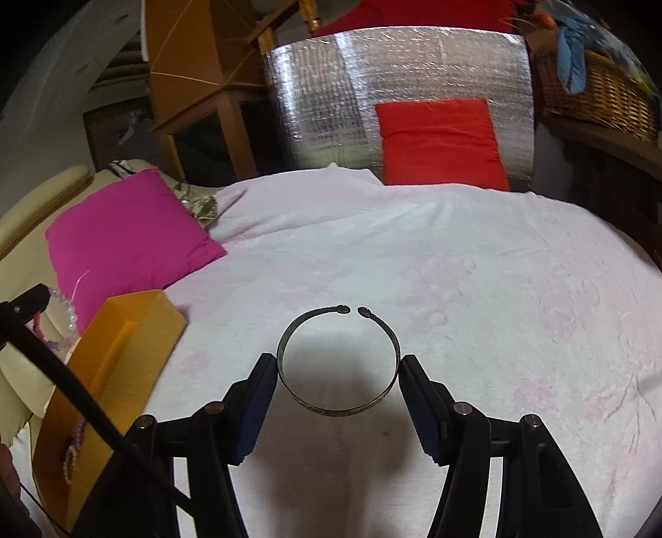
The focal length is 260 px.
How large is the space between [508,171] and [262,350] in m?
1.019

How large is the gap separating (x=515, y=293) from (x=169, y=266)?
0.572 metres

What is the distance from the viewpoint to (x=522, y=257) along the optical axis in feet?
0.944

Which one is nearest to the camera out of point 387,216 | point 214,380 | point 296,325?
point 296,325

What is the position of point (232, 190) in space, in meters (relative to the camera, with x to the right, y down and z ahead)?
(-0.287, -0.283, 0.628)

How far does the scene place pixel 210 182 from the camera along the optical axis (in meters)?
0.861

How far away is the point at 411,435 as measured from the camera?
16.1 centimetres

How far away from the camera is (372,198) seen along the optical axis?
0.526 meters

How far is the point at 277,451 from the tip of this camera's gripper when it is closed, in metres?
0.108

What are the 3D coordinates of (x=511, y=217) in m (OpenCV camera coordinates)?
(0.340, -0.143, 0.391)

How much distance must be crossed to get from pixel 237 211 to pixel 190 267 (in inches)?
7.66

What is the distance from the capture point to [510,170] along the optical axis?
72.0cm

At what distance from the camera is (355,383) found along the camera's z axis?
0.372ft

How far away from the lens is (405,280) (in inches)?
11.86

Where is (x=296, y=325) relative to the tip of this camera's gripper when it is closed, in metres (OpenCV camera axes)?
(-0.023, -0.018, 0.011)

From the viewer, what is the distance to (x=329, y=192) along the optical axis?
1.793 ft

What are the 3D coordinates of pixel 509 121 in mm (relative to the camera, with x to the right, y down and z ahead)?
(630, -613, 598)

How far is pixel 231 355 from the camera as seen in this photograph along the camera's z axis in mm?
260

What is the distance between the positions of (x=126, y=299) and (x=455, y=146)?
0.888 m

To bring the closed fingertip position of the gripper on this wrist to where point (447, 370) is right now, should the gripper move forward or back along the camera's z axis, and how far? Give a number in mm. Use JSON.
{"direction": "forward", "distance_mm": 67}

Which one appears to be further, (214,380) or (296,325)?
(214,380)

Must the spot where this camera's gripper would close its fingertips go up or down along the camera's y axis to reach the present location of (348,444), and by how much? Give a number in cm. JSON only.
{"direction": "down", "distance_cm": 7.8}

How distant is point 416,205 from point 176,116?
3.122ft

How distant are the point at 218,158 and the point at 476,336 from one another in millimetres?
984

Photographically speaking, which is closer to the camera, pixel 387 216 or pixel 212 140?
pixel 387 216

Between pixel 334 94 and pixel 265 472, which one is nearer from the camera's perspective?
pixel 265 472

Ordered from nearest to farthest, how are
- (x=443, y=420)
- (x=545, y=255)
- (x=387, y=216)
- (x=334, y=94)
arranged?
(x=443, y=420) → (x=545, y=255) → (x=387, y=216) → (x=334, y=94)
